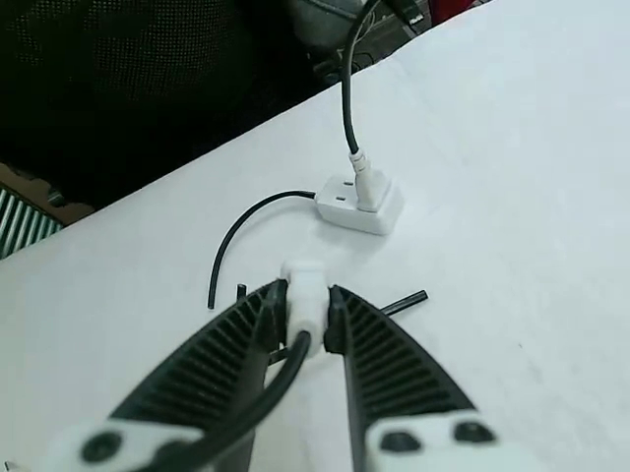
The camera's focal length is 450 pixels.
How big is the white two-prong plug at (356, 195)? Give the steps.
Physical size ≈ 5.0 cm
Endpoints: (334, 177), (393, 227)
Size in pixels = √((393 − 334)² + (227 − 177)²) = 77 px
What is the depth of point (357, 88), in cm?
35.3
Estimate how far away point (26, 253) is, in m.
0.437
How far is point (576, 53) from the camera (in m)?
0.278
